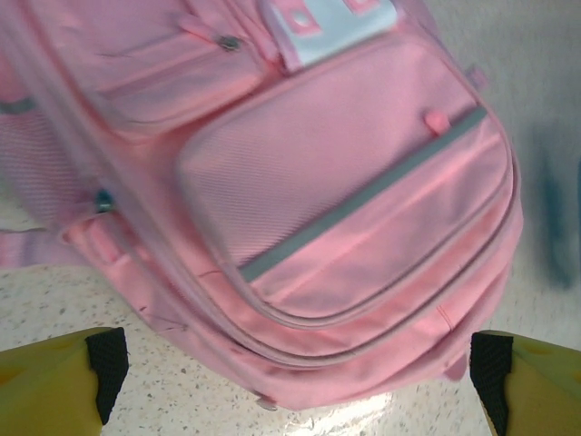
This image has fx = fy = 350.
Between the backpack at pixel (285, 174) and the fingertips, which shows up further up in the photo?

the backpack at pixel (285, 174)

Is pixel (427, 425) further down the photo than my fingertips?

yes

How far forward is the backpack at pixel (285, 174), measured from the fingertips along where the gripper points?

14.1 cm

